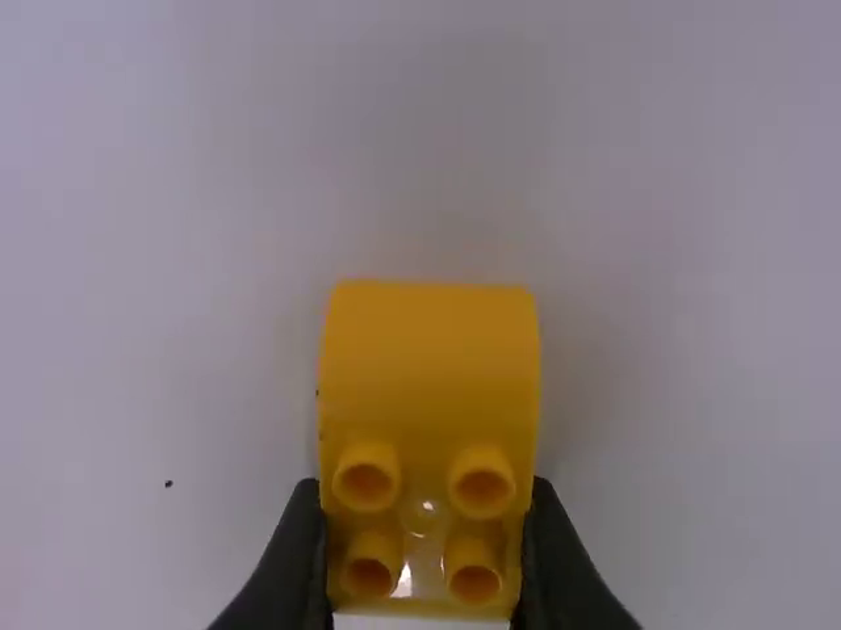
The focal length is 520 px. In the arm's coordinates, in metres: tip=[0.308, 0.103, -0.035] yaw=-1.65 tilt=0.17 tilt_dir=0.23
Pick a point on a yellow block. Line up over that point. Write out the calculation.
Yellow block: at (429, 355)
Where the gripper would land: (425, 509)
Offset right in the picture ≈ 0.002 m
Offset up in the picture ≈ 0.036 m
Picture right, in the arm's axes = (cos(yaw), sin(yaw)) = (cos(-1.65), sin(-1.65)) = (-0.079, -0.997)
Picture up, in the arm's axes = (-sin(yaw), cos(yaw)) = (0.997, -0.079)
Move = offset right * picture right + offset up * picture up = 0.002 * (-0.079, -0.997) + 0.036 * (0.997, -0.079) = (0.036, -0.005) m
Target = tip + move = (0.308, 0.103) + (0.036, -0.005) = (0.344, 0.098) m
Distance to move = sqrt(0.036^2 + (-0.005)^2) = 0.036 m
Lined up already (within 0.02 m)? 0.036 >= 0.02, so no
